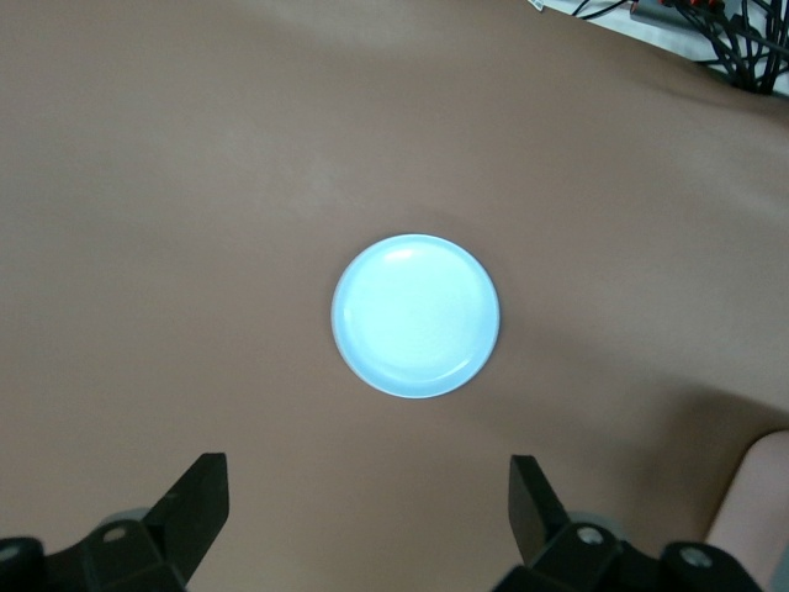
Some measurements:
How far does the hand need to go straight ahead to be even with the light blue plate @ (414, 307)? [m] Use a full sentence.
Moving straight along its axis, the tool tip reaches the level of the light blue plate after 0.388 m.
To center the light blue plate on the gripper's axis, what sideways and vertical motion is required? [m] Use a full sentence.
Pointing the fingers straight at the light blue plate calls for a shift of 0.028 m right and 0.021 m up.
